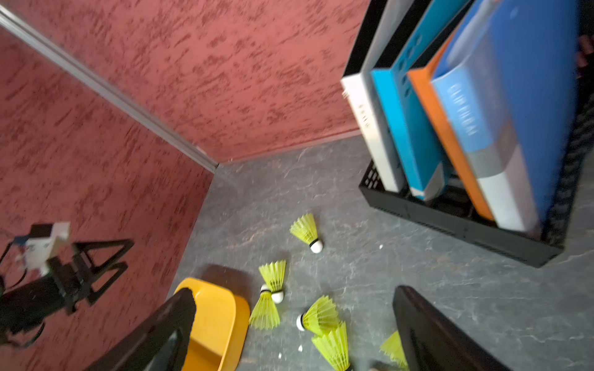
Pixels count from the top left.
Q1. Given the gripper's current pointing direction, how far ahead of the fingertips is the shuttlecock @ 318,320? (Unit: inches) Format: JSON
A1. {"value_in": 6.8}

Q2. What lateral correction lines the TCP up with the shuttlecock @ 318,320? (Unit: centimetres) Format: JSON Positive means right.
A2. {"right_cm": 4.5}

